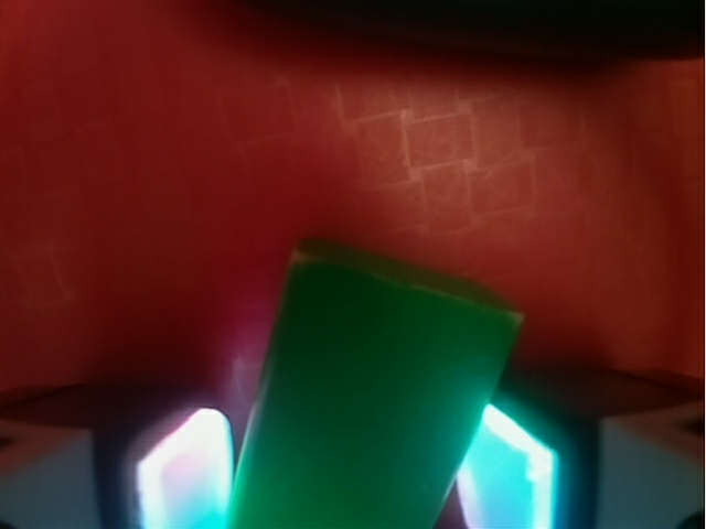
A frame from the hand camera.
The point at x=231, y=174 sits 6.2cm from the camera.
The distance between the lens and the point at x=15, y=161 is 6.2cm.
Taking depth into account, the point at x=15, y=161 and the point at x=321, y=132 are 5.8cm apart.
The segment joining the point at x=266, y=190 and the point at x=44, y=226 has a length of 4.4cm.
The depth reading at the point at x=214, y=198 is 6.3cm.
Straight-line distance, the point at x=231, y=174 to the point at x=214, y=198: 0.5cm.
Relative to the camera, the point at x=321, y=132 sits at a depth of 6.0cm.
